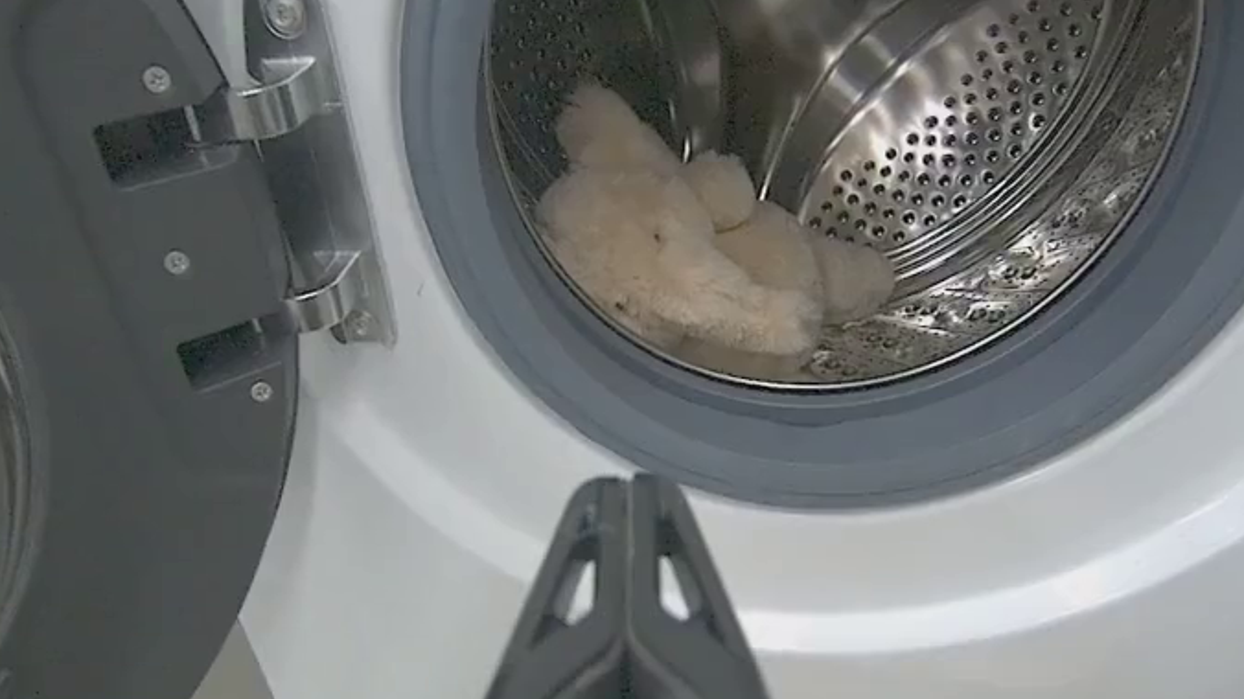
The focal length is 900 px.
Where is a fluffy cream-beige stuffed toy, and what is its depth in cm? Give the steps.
Position in the image: (692, 256)
Edges: (569, 169), (820, 336)
Apparent size = sqrt((820 - 569)^2 + (336 - 169)^2) = 301 px
Real size: about 16.7 cm
Distance = focal length * real size / apparent size = 900 * 16.7 / 301 = 49.9 cm
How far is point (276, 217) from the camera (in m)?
0.322
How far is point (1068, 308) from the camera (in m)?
0.422
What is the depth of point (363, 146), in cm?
34.6
